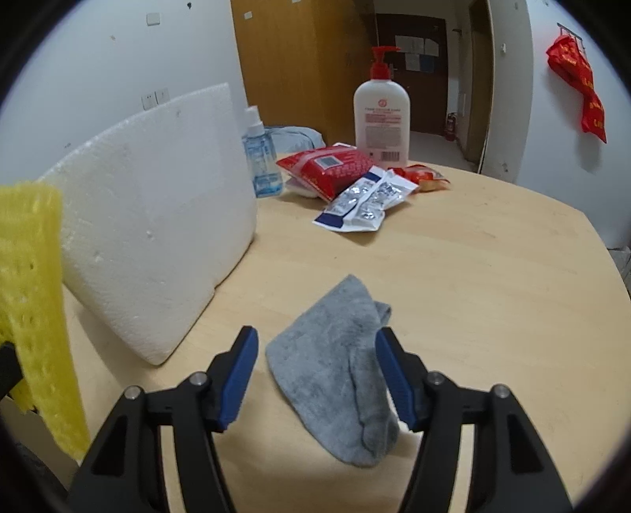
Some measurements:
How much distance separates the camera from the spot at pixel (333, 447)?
10.9 centimeters from the camera.

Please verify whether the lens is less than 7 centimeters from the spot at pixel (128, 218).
No.

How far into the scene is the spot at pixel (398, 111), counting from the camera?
About 26.6 centimeters from the camera.

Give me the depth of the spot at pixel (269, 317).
Somewhere near 18.2 centimeters.

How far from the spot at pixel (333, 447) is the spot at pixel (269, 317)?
10.7 centimeters

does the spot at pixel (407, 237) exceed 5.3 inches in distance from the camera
Yes.

